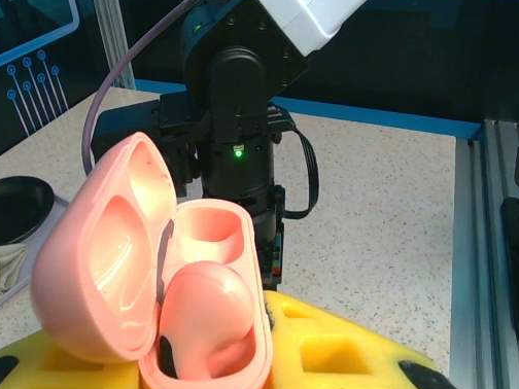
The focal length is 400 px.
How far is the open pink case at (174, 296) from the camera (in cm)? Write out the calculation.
Real size ≈ 3.9 cm
Endpoints: (64, 214), (270, 368)
Size in the image = √((270 - 64)² + (368 - 214)²) = 257 px
Distance = focal length · real size / size in the image = 400 · 3.9 / 257 = 6.1 cm
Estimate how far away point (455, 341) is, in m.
0.369
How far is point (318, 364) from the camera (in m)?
0.067
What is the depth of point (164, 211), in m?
0.092
